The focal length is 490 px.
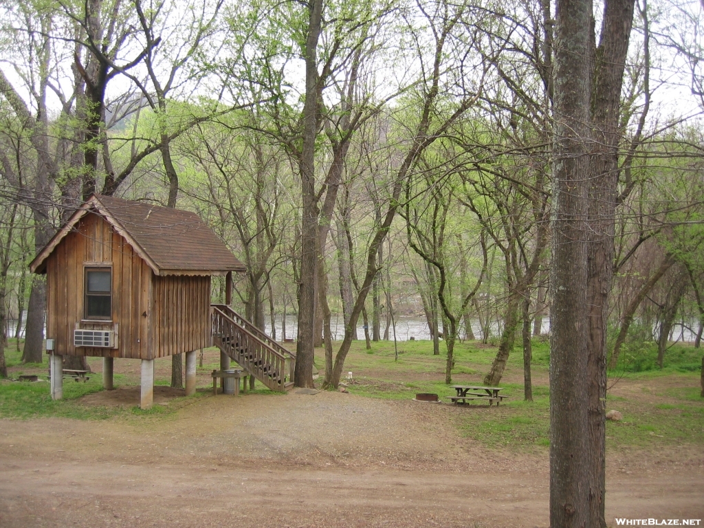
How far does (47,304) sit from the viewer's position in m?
13.2

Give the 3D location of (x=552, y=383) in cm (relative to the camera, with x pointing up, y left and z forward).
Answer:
(-139, -234, 577)

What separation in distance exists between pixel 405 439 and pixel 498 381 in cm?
891

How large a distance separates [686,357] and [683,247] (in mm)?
10203

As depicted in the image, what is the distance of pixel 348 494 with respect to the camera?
8.27 metres

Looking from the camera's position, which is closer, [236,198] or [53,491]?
[53,491]

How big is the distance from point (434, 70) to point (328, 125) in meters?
4.44

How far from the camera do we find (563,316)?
18.6ft

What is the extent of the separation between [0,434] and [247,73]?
11329 millimetres

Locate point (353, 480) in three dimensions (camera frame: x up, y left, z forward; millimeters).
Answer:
(-3913, -19, 8953)

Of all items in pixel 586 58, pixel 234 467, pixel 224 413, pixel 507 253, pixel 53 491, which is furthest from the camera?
pixel 507 253

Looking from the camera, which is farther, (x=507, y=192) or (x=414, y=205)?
(x=414, y=205)

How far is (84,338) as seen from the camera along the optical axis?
504 inches

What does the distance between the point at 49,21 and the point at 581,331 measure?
67.1ft

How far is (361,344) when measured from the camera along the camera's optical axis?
38.2 metres

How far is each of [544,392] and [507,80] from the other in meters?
12.2

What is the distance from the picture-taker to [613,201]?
21.0 feet

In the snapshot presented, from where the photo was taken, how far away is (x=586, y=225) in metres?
4.95

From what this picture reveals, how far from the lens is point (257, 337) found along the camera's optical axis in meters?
15.9

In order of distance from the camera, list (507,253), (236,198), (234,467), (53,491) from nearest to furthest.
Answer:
(53,491) < (234,467) < (507,253) < (236,198)

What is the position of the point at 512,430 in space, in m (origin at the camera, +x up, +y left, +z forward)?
(-4.14, -4.00, 12.33)

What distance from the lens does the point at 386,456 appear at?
33.5 ft
